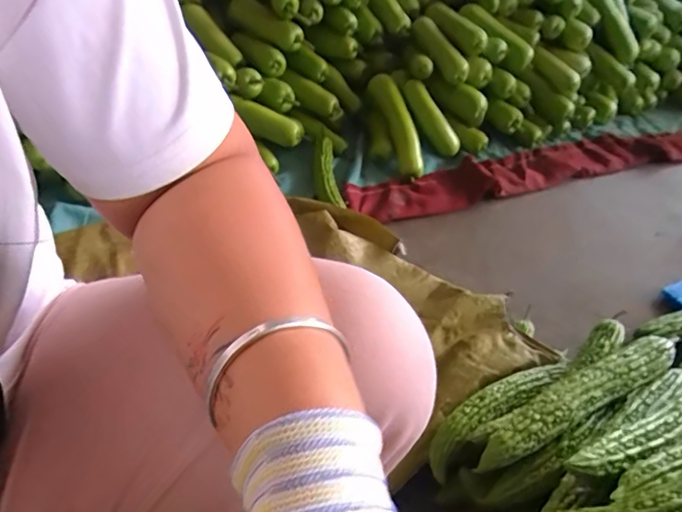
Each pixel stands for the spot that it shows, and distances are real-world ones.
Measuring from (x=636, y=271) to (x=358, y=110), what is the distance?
67.4 centimetres

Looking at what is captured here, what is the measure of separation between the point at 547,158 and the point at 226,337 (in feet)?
3.824

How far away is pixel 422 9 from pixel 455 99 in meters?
0.285

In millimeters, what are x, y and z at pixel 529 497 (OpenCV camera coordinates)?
(199, 254, 496)

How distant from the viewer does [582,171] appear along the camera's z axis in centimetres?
112.5

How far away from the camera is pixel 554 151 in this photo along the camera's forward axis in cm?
120.2

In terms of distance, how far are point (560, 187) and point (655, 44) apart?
0.589m

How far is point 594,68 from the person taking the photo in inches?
49.55

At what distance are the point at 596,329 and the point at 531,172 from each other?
21.53 inches

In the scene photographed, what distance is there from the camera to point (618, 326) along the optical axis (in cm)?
66.7

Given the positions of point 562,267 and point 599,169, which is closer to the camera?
point 562,267

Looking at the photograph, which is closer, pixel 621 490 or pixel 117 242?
pixel 621 490

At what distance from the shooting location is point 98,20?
19.4 cm

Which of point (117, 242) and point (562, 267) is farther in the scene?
point (562, 267)

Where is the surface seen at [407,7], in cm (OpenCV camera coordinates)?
(17.2, -64.3, 122.1)

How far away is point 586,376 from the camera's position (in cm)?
56.5

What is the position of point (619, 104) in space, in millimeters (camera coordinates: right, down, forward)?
(821, -446, 1388)

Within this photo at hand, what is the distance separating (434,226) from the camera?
0.974 metres

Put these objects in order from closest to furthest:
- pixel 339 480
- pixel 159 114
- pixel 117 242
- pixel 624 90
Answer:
pixel 339 480
pixel 159 114
pixel 117 242
pixel 624 90

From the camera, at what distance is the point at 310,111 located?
106.9cm

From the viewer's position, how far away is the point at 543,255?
3.138 feet

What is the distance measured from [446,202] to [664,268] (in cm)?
42.8

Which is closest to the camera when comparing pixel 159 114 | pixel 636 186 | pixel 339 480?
pixel 339 480
